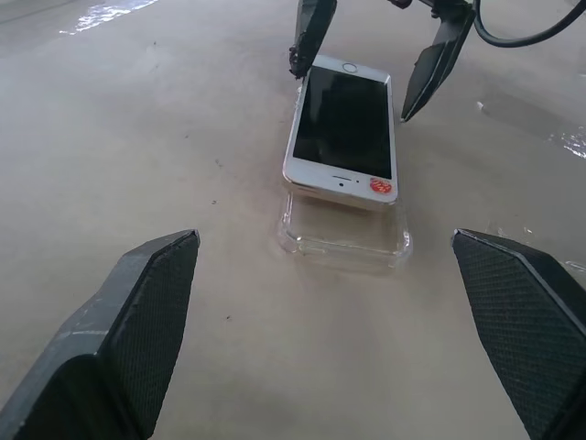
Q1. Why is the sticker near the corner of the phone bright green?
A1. The sticker on the phone is actually red or orange, not green.

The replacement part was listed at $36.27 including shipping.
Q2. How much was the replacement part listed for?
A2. $36.27 including shipping

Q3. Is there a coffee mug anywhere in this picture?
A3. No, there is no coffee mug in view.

Q4. What distance is the point at [92, 229] from the camera at, in inches?
A4. 5.7 inches

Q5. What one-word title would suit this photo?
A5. Gripping

